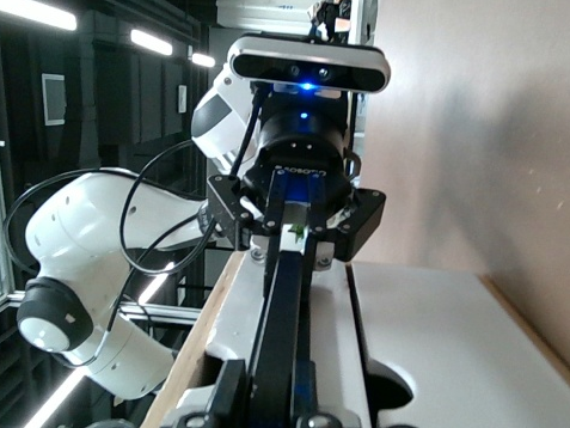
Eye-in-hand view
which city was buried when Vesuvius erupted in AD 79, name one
Pompeii was buried by the eruption.
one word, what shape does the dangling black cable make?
loop
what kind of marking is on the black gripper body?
light-coloured lettering
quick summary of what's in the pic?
A sideways view of a white robot arm with a black gripper and a camera with a blue light, next to a white work surface in a room with dark walls.
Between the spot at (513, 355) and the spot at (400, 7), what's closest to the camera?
The spot at (513, 355).
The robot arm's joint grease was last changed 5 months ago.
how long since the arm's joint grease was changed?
It was changed 5 months ago.
